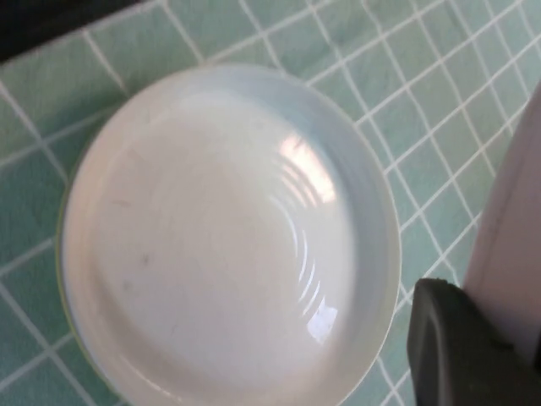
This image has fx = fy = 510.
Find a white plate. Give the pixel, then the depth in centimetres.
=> (228, 237), 26.6 centimeters
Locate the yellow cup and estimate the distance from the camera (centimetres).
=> I can't find the yellow cup in this picture.
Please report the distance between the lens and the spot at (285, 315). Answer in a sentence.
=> I'd say 28.2 centimeters.
